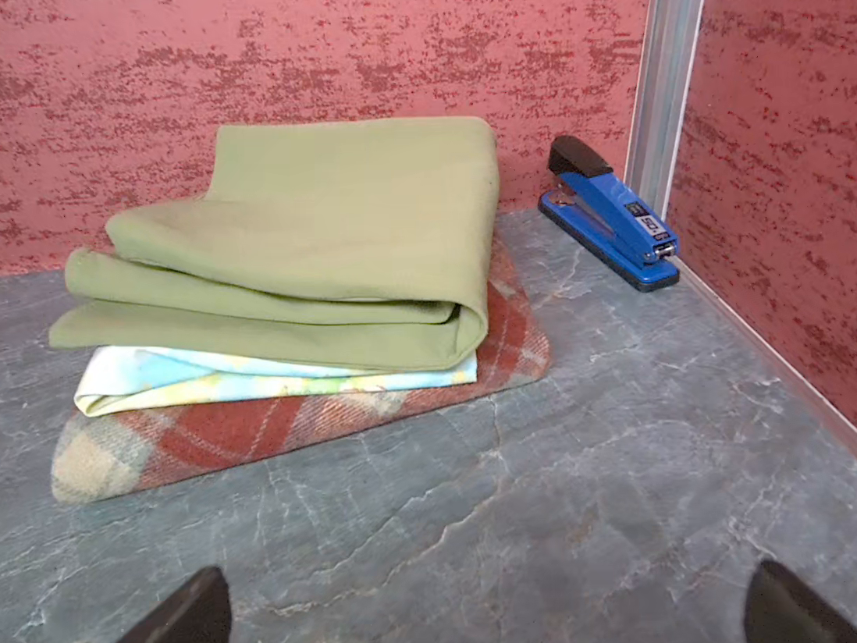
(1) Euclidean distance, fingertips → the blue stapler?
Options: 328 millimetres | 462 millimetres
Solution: 328 millimetres
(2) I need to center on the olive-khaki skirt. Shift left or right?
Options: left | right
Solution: left
